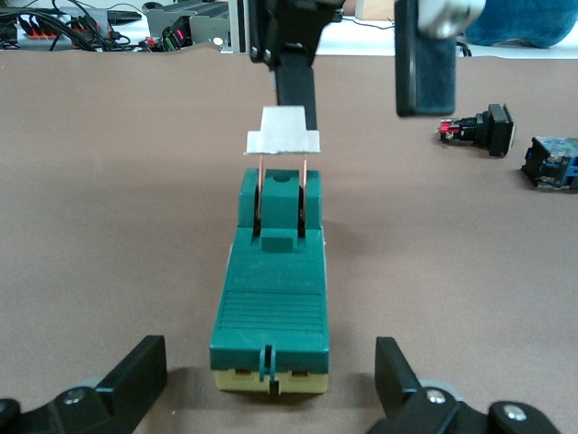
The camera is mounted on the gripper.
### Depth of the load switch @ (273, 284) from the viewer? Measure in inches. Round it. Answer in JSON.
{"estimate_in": 6}

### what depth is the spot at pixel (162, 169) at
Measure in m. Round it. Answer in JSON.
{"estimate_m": 0.29}

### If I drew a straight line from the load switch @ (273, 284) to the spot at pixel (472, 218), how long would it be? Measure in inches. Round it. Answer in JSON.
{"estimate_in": 6}

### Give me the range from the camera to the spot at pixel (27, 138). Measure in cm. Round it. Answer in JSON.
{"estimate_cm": 33}

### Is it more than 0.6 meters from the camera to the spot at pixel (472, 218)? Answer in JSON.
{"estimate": false}

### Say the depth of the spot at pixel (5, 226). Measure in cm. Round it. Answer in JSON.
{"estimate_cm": 23}

